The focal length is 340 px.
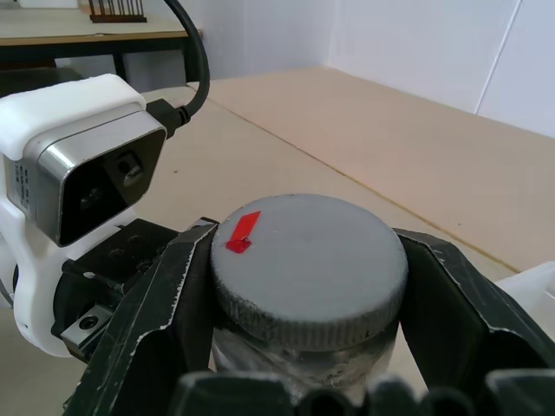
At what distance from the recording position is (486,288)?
6.5 cm

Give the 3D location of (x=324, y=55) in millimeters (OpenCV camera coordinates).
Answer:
(129, -370, 823)

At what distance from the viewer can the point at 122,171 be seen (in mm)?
117

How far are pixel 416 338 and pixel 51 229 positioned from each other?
112 mm

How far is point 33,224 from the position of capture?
4.60 inches

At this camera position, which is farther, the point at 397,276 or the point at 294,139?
the point at 294,139

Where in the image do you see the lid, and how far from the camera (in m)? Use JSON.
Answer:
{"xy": [307, 260], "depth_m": 0.080}

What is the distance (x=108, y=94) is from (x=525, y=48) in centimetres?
64.9

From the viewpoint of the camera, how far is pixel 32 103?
9.8 cm

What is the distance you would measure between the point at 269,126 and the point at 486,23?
40.2 centimetres

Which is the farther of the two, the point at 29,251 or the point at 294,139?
the point at 294,139

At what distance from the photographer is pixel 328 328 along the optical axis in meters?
0.07

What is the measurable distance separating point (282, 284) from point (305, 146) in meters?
0.42

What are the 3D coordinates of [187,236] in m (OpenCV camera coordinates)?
(-0.022, 0.008, 0.090)

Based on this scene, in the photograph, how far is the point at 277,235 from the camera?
0.09 m

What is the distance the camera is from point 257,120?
545 millimetres

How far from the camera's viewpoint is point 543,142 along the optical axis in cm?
52.6

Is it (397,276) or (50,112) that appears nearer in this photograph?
(397,276)
